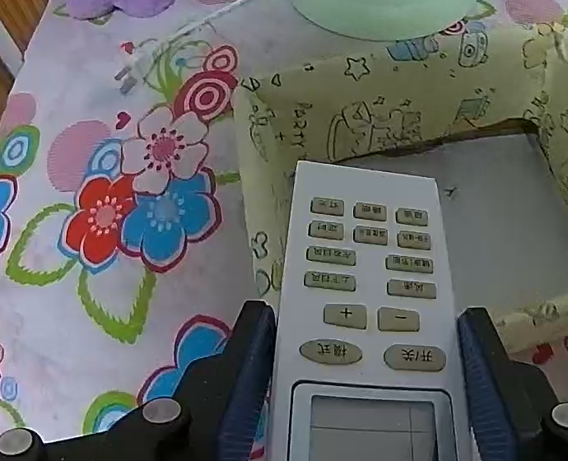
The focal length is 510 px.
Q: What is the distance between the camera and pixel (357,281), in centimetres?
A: 12.2 centimetres
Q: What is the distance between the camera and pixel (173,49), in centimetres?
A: 41.1 centimetres
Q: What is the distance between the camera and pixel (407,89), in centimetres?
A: 26.8 centimetres
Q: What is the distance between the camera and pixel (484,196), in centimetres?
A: 30.6 centimetres
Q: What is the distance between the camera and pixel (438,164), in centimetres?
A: 31.9 centimetres
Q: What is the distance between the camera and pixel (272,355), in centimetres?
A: 11.4 centimetres
